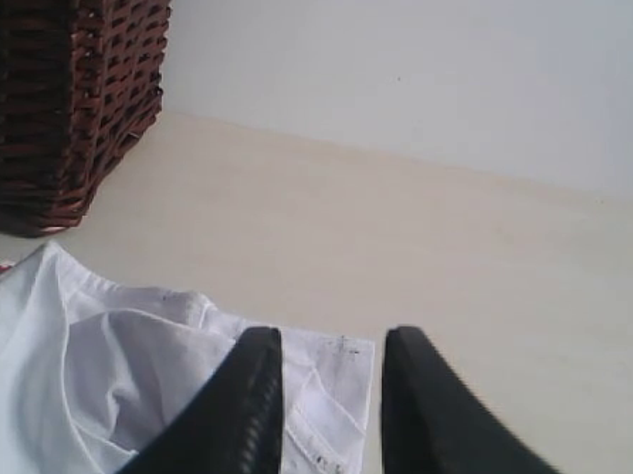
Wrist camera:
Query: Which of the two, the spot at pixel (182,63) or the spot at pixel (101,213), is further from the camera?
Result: The spot at pixel (182,63).
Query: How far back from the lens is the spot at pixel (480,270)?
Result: ~53.5 cm.
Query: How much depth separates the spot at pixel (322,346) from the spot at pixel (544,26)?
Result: ~20.1 cm.
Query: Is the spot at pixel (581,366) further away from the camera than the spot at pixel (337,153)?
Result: No.
